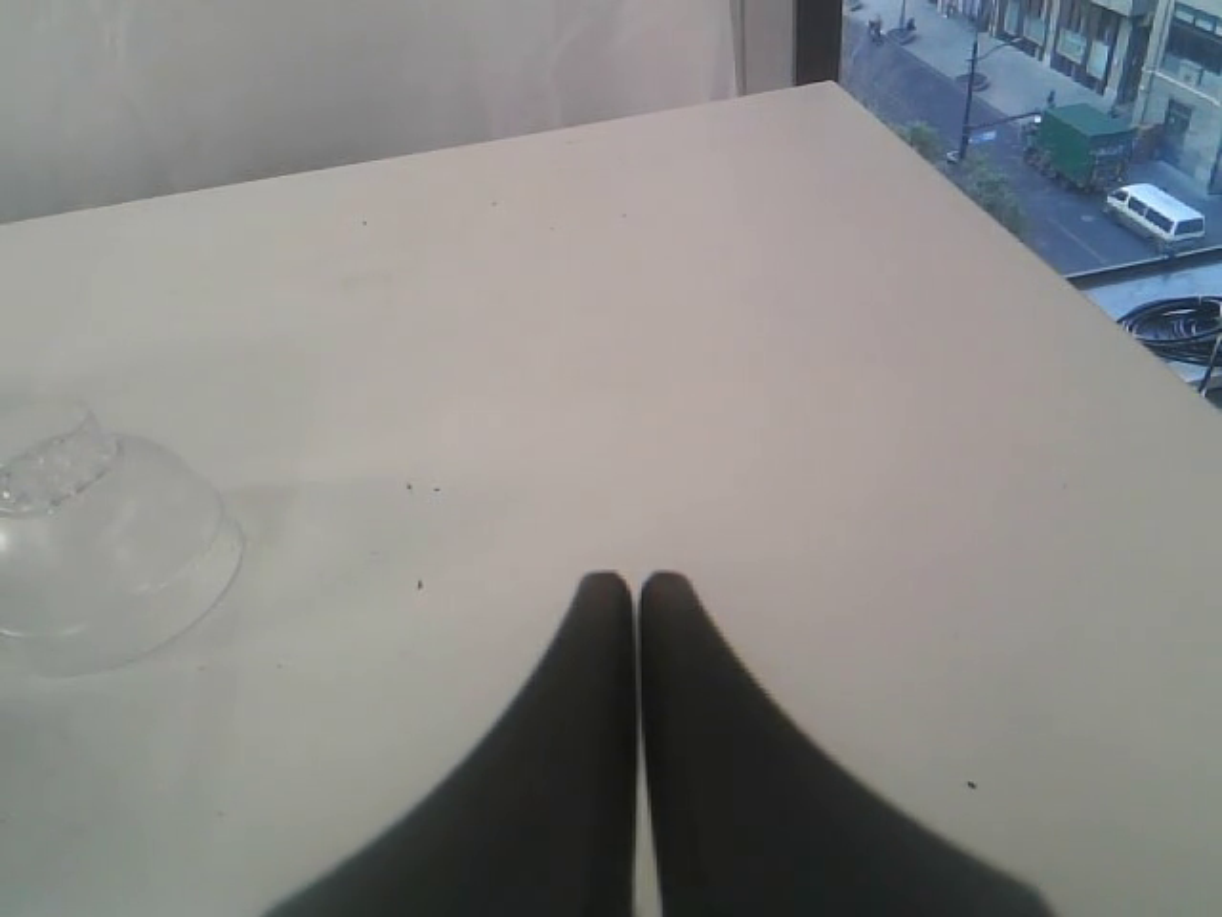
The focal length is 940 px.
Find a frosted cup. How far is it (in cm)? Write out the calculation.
Position in the image: (121, 545)
Edges: (121, 436), (121, 663)
Apparent size = 663 - 436 = 227 px
Physical size: about 8.6 cm
Depth = focal length * physical size / apparent size = 940 * 8.6 / 227 = 35.6 cm
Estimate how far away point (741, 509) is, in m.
0.37
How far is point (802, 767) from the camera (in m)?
0.07
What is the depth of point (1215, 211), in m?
1.72
